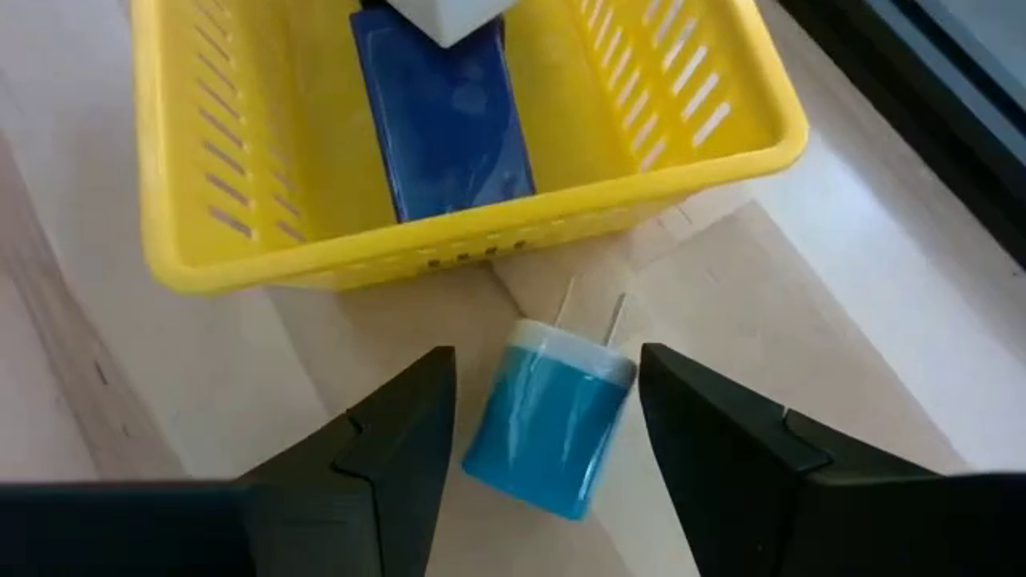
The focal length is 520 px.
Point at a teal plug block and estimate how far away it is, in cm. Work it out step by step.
Position in the image: (553, 422)
Endpoints: (519, 499), (582, 336)
Apparent size = √((582 - 519)² + (499 - 336)²) = 175 px
Actual size ≈ 3.3 cm
Depth = focal length · actual size / apparent size = 520 · 3.3 / 175 = 9.8 cm
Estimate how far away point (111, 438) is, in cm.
12.8
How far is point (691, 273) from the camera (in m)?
0.143
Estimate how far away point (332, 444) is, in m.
0.067
